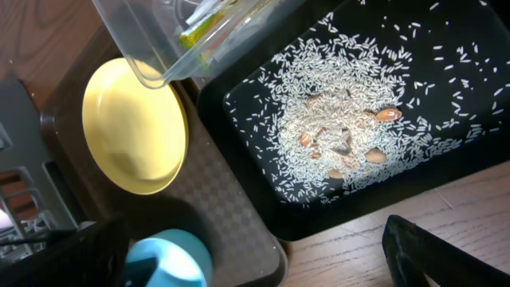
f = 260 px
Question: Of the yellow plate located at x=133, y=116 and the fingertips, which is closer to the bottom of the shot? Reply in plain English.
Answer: The fingertips are closer to the bottom edge than the yellow plate located at x=133, y=116.

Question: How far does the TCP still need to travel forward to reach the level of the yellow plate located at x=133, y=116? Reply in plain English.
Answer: 27.2 centimeters more.

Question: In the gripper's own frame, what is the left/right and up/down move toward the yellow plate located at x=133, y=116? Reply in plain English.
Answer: The in-plane displacement from the gripper axis to the yellow plate located at x=133, y=116 amounts to 17.0 centimeters to the left and 4.7 centimeters down.

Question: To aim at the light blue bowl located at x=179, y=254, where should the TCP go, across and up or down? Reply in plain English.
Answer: That's 10.1 centimeters to the left and 21.5 centimeters down.

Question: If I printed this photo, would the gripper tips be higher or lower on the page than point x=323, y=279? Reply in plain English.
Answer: The gripper tips are higher in the photo.

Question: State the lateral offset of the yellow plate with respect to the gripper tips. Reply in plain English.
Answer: That's 17.0 centimeters to the left.

